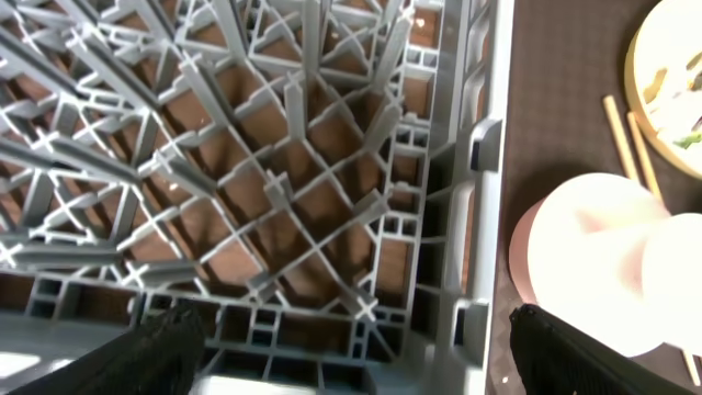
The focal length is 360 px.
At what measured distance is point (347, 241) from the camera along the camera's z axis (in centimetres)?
25.9

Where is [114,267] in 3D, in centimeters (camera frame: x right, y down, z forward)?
(-15.3, 4.4, 22.6)

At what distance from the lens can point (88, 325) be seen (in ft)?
0.73

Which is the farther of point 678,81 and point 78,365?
point 678,81

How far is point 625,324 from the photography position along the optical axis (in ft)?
0.70

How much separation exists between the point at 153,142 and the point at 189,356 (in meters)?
0.21

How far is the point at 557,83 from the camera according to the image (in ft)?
1.01

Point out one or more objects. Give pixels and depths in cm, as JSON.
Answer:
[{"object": "white bowl", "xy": [598, 258], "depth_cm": 21.8}]

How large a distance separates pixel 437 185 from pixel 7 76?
313mm

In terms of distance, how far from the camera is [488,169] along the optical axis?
0.19 meters

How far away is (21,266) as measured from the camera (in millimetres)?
156

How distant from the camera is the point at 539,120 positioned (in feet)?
0.98

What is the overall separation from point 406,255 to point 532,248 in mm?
85

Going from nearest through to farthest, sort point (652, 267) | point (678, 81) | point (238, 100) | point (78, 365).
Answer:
1. point (78, 365)
2. point (652, 267)
3. point (238, 100)
4. point (678, 81)

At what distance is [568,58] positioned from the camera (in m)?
0.31

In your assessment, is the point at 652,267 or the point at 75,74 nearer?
the point at 652,267

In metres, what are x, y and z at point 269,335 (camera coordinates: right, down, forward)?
(-0.056, 0.091, 0.237)

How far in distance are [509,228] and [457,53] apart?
0.14 m
